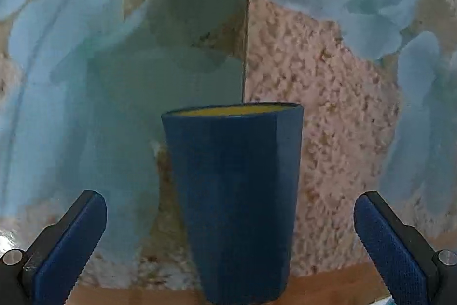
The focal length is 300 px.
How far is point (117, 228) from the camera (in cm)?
18.0
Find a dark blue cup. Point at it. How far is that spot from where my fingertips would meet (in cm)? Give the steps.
Where the fingertips would meet: at (234, 186), depth: about 13.1 cm
Dark blue cup: at (234, 157), depth: about 13.1 cm
Forward = object depth - fingertip depth = 13.1 - 13.1 = 0.0 cm
Right of the fingertips: about 0.0 cm
Down from the fingertips: about -1.3 cm
Straight-line distance = sqrt(forward^2 + right^2 + down^2) = sqrt(0.0^2 + 0.0^2 + (-1.3)^2) = 1.3 cm
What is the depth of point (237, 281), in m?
0.145
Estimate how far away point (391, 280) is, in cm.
7.5
